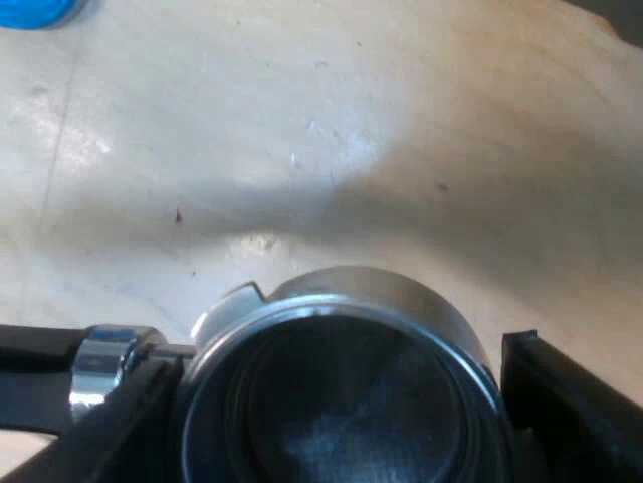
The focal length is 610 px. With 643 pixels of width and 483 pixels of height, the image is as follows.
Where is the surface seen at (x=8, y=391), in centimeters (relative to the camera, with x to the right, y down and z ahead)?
(-7.1, 3.1, 13.6)

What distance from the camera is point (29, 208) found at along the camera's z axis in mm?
252

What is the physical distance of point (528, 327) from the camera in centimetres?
23.1

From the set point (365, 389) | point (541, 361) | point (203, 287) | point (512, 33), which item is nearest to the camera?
point (541, 361)

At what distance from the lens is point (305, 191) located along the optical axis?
0.761 feet

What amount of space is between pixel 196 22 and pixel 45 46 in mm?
60

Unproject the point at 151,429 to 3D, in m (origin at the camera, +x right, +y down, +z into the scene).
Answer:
(-0.027, 0.027, 0.094)

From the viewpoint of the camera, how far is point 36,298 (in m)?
0.262

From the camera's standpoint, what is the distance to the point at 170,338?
257mm

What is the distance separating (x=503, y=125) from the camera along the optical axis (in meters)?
0.215

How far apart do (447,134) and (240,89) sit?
3.03 inches

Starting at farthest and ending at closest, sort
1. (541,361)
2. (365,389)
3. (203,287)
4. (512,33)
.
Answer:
(203,287) > (512,33) > (365,389) > (541,361)

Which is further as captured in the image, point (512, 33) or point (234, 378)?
point (512, 33)

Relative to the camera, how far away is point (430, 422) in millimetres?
124

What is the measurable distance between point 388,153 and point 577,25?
74 millimetres

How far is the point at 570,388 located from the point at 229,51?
0.178 m

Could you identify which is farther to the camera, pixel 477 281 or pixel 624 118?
pixel 477 281

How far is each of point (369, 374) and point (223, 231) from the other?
132mm

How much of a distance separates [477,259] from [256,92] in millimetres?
102

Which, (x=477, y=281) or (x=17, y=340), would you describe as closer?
(x=17, y=340)

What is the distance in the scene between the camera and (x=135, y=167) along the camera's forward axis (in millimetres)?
240

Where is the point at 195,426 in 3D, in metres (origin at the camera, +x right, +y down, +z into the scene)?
(-0.023, 0.030, 0.106)

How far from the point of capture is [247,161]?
0.233 meters
